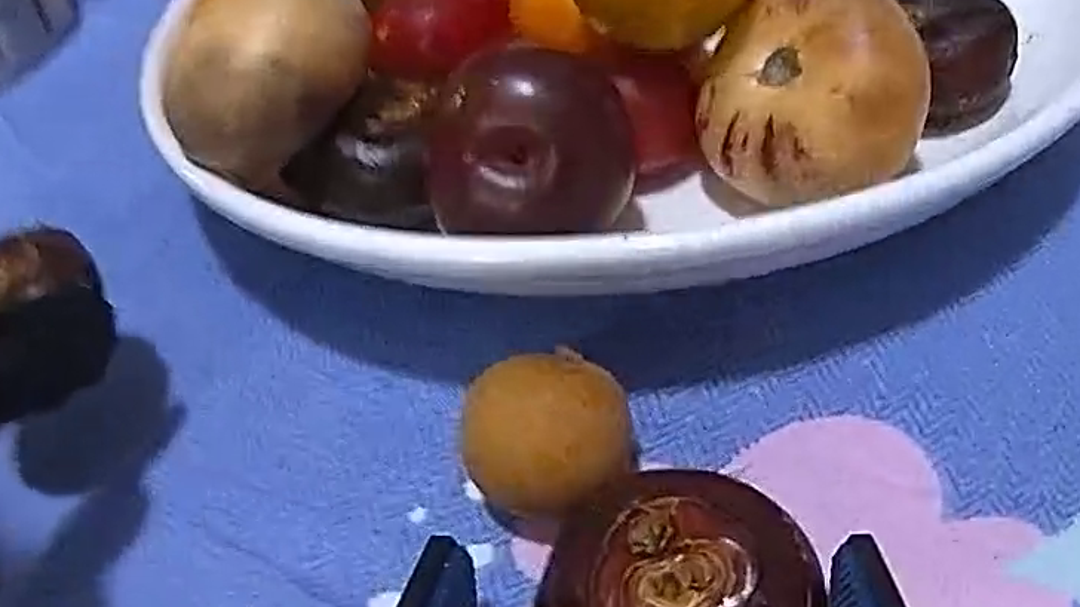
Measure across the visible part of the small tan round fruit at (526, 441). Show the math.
Actual size: about 2.8 cm
Opposite edges: (469, 480), (615, 381)
Size in pixels = sqrt((615 - 469)^2 + (480 - 381)^2) = 176 px
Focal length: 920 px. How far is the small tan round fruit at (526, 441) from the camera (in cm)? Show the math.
Depth = focal length * actual size / size in pixels = 920 * 2.8 / 176 = 14.6 cm
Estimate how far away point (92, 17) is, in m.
0.314
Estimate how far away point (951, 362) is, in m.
0.163
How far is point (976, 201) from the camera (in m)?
0.191
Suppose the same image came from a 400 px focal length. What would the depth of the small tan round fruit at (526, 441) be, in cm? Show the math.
Depth = focal length * actual size / size in pixels = 400 * 2.8 / 176 = 6.4 cm
